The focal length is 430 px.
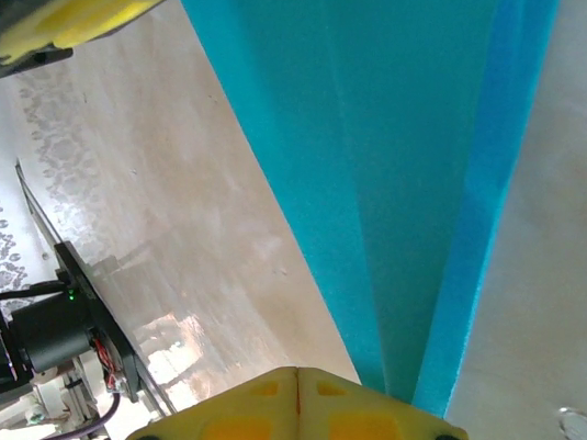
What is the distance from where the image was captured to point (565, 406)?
0.064 meters

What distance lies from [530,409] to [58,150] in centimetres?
33.7

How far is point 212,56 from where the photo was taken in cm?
11.1

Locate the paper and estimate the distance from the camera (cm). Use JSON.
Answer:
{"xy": [414, 124], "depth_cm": 7.0}

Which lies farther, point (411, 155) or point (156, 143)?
point (156, 143)

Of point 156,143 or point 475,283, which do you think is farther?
point 156,143

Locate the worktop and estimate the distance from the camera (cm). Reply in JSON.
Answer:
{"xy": [217, 179], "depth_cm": 13.0}

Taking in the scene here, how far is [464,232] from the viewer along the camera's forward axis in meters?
0.068

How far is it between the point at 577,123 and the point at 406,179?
2.8 cm

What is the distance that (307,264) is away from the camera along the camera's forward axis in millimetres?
107

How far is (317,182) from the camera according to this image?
94 millimetres

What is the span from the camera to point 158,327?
0.813 feet

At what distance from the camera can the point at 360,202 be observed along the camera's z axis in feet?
0.280

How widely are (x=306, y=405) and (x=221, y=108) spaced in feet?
0.255

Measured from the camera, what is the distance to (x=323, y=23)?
78 mm

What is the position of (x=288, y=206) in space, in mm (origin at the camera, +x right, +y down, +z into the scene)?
(-1, -3, 106)

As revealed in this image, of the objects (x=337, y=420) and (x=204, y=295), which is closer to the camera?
(x=337, y=420)

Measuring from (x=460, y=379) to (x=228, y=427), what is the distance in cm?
4.3

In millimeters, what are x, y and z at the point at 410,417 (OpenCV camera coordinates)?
(19, 32, 69)
